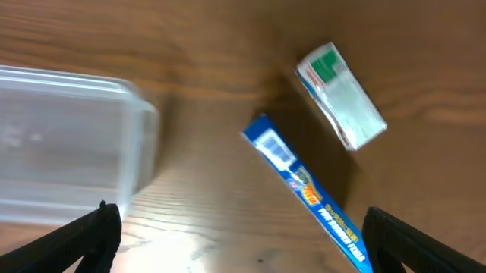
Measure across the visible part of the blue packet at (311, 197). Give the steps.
True size: about 2.1 cm
Edge pixels: (304, 204), (322, 188)
Apparent size = sqrt((322 - 304)^2 + (204 - 188)^2) = 24 px
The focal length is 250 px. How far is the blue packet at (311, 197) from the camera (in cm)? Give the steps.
Distance = focal length * true size / apparent size = 250 * 2.1 / 24 = 21.9 cm
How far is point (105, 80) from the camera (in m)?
0.310
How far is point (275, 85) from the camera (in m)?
0.316
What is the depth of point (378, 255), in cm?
8.6
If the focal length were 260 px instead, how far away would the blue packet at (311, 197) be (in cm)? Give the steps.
Distance = focal length * true size / apparent size = 260 * 2.1 / 24 = 22.8 cm
